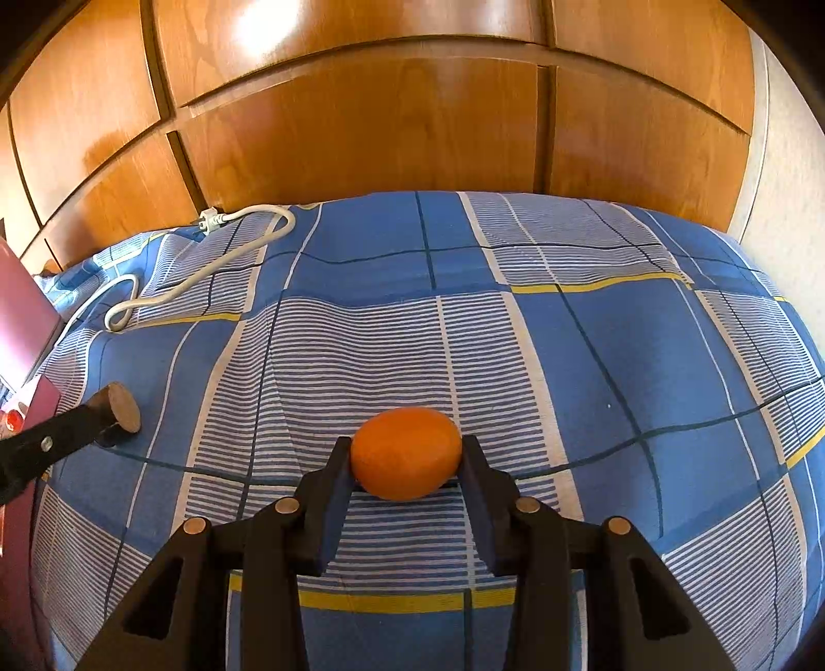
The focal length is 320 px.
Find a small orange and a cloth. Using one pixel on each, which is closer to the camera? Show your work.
Small orange: pixel (405, 452), depth: about 9.8 cm
Cloth: pixel (620, 362), depth: about 13.3 cm
Depths: 9.8 < 13.3
Closer: small orange
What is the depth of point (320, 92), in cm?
21.0
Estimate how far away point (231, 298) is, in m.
0.202
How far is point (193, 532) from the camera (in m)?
0.059
